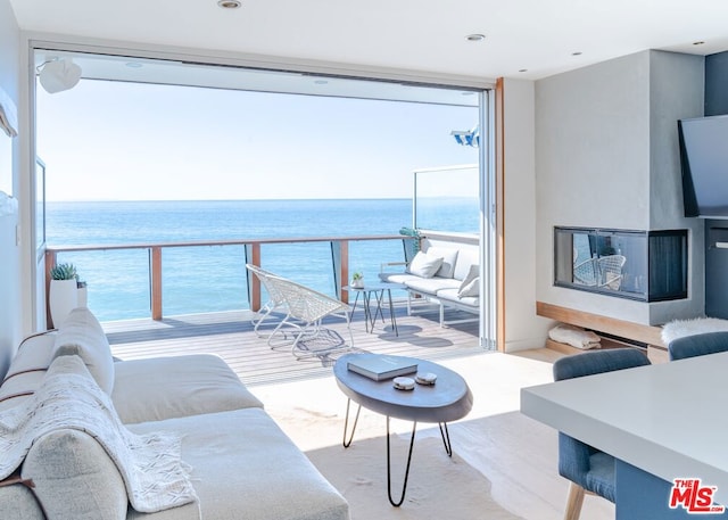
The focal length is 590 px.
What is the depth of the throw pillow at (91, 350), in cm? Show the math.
Opposite edges: (56, 330), (115, 370)
Actual size: about 30.0 cm
Size in pixels = sqrt((115 - 56)^2 + (370 - 330)^2) = 71 px
Distance = focal length * actual size / size in pixels = 590 * 30.0 / 71 = 249.3 cm
